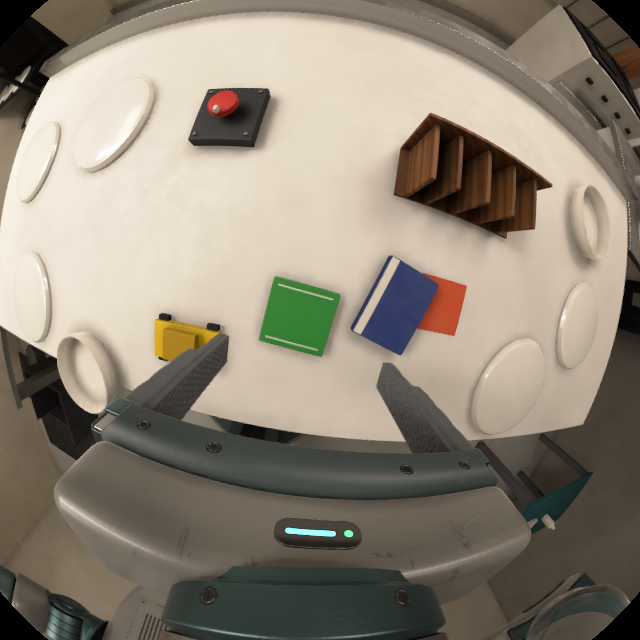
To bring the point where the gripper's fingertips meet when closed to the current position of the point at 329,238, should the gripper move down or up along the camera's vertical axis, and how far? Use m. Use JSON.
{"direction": "up", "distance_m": 0.168}

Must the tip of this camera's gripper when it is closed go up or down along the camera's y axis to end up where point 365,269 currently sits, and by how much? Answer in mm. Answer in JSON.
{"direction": "up", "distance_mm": 119}

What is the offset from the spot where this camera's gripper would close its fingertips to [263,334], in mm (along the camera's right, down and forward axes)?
(-80, -12, 204)

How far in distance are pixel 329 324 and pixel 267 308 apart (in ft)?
0.339

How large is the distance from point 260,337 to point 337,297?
14.2cm

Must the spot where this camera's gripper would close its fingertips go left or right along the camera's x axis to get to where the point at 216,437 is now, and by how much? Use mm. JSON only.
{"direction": "left", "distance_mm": 19}

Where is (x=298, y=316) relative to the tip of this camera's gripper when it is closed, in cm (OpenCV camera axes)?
(-2.2, -4.1, 20.0)

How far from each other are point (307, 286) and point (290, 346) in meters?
0.103

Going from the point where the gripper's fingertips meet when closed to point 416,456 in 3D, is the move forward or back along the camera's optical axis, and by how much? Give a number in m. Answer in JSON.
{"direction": "back", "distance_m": 0.131}

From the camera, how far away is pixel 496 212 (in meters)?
0.322

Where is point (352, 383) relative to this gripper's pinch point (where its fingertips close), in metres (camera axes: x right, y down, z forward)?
(0.072, 0.081, 0.246)

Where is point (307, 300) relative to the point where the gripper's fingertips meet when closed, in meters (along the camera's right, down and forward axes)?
(-0.007, -0.066, 0.196)

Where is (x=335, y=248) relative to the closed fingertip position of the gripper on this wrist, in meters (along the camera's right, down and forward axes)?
(0.038, -0.152, 0.195)

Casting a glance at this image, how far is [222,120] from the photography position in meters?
0.315

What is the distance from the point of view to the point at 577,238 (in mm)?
391

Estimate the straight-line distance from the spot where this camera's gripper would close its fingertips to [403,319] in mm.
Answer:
253

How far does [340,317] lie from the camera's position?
0.424m

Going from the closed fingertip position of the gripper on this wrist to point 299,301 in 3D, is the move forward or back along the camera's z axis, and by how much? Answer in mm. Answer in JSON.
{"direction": "forward", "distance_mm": 195}

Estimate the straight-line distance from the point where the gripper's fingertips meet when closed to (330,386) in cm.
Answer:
26.1

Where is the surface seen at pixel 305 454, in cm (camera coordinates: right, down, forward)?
(-0.4, 4.0, 6.8)
